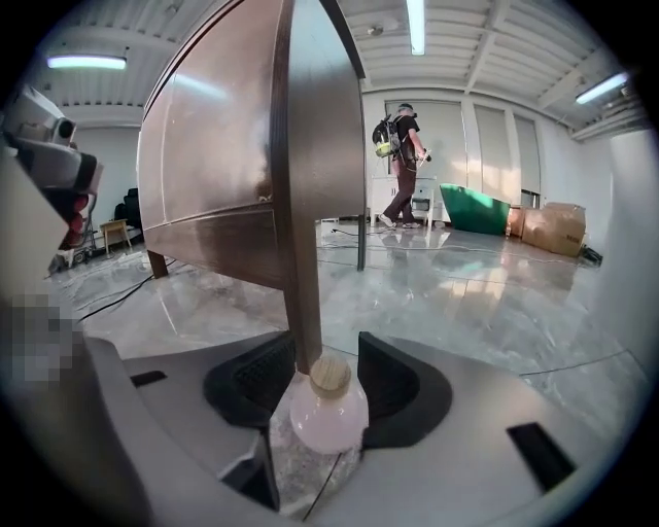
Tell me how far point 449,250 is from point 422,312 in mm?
728

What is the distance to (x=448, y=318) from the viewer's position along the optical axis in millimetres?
271

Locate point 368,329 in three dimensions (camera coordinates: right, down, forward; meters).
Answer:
(0.074, 0.131, 0.271)

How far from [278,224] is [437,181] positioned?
338.2cm

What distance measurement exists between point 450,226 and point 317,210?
10.106 feet

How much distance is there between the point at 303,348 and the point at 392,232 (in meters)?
1.506

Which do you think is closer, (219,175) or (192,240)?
(219,175)

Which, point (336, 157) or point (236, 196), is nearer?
point (236, 196)

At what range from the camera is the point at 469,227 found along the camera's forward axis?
72.97 inches

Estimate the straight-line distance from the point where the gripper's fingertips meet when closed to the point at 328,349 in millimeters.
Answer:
155

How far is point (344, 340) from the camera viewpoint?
251 millimetres

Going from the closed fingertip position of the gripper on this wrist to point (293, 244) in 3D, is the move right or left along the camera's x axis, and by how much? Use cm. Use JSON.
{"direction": "left", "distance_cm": 2.3}

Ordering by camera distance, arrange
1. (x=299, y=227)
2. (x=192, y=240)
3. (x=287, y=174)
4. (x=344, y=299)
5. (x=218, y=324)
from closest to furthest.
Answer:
(x=287, y=174) → (x=299, y=227) → (x=192, y=240) → (x=218, y=324) → (x=344, y=299)

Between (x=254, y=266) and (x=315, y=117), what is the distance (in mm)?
184

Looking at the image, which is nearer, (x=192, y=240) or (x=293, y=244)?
(x=293, y=244)

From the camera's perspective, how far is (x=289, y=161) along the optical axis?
11.2cm

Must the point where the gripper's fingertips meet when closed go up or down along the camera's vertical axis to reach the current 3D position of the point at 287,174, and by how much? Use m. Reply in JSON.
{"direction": "up", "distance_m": 0.122}

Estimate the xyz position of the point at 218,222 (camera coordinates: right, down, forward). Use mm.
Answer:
(-132, -45, 161)

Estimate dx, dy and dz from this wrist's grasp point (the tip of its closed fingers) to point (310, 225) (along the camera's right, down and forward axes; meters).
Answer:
(-0.011, -0.088, 0.047)

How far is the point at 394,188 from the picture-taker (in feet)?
7.304

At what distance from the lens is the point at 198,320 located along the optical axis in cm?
28.1

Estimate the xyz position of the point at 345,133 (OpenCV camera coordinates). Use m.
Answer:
(0.032, -0.239, 0.243)

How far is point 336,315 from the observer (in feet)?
1.046

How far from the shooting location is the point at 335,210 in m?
0.232

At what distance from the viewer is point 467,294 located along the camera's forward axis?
0.343 meters

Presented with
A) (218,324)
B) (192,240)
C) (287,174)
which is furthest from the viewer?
(218,324)

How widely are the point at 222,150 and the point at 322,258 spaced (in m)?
0.582
